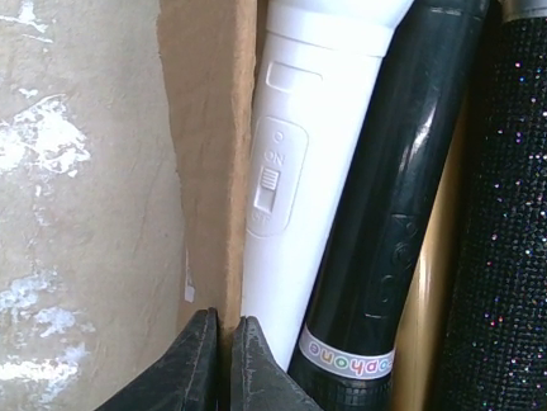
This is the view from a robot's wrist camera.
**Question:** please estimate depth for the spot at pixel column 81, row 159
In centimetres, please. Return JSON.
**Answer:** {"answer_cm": 25.5}

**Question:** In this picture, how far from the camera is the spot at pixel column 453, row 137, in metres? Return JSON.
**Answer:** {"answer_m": 0.185}

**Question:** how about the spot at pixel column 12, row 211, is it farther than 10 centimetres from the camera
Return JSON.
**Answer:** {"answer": true}

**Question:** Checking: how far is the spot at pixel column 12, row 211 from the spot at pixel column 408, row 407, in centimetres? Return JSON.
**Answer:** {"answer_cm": 19.1}

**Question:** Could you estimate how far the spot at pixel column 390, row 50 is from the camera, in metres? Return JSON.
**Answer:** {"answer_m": 0.166}

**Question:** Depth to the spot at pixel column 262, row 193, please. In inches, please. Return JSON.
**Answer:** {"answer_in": 6.3}

